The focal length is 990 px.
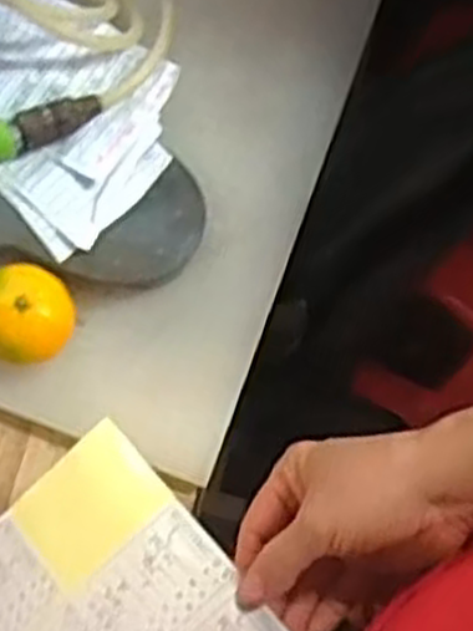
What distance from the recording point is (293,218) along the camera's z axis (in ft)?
1.968

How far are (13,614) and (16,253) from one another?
0.628ft

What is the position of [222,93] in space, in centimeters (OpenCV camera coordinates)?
(-1.0, -13.7, 61.0)

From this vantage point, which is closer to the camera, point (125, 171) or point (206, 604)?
point (206, 604)

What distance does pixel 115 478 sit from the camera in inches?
18.91

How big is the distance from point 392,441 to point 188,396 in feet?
0.457

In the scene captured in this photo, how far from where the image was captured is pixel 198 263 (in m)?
0.580

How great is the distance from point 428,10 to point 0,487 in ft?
2.543

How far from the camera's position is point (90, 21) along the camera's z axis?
56.5 cm

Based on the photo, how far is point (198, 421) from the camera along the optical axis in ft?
1.820

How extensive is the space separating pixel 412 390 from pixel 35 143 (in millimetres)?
696

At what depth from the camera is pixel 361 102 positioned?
698mm

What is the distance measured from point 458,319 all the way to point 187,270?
1.613ft

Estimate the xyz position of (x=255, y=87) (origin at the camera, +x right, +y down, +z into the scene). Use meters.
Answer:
(0.011, -0.141, 0.613)

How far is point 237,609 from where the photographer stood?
473 mm

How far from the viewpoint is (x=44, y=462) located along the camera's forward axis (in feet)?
1.778

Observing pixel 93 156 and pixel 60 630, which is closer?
pixel 60 630

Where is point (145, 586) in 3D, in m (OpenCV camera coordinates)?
(-0.044, 0.128, 0.470)

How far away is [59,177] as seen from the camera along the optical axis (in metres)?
0.550

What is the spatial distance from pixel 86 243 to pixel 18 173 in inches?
2.31
